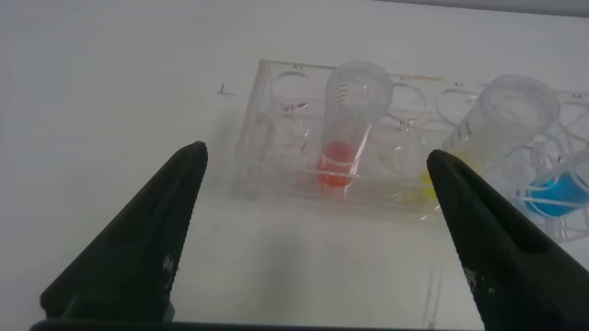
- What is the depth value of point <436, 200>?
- Close to 9.2 inches.
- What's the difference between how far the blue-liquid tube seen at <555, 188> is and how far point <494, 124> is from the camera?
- It's 2.0 inches deeper.
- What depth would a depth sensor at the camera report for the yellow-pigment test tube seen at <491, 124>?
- Depth: 5.5 inches.
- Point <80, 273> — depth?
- Around 2.4 inches.
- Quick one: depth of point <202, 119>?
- Close to 11.0 inches.
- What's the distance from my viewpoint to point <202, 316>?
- About 8.1 inches.
